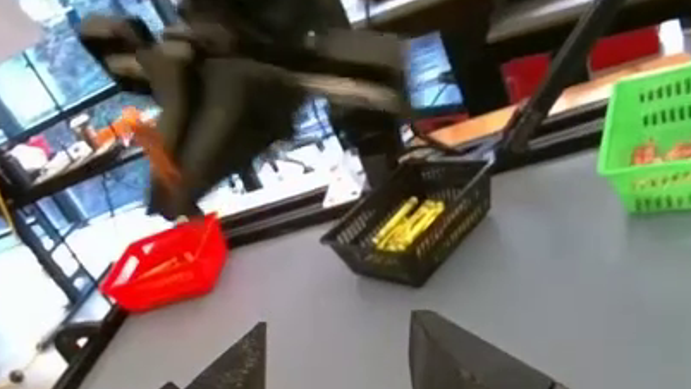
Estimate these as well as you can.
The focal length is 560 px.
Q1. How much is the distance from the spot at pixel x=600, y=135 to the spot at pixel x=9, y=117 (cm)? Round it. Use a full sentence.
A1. A string stretched from the spot at pixel x=600, y=135 to the spot at pixel x=9, y=117 would measure 375 cm.

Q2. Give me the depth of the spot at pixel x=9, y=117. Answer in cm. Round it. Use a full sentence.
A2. The distance from the camera to the spot at pixel x=9, y=117 is 342 cm.

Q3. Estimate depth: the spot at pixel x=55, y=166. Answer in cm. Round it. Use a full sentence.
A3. The z-distance from the camera to the spot at pixel x=55, y=166 is 229 cm.

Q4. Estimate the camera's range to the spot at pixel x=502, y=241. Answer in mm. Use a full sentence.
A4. Measured from the camera, the spot at pixel x=502, y=241 is 534 mm away.

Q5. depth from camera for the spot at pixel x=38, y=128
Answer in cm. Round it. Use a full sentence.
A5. Looking through the camera, the spot at pixel x=38, y=128 is about 348 cm away.

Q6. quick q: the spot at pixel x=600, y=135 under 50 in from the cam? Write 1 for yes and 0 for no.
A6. 1

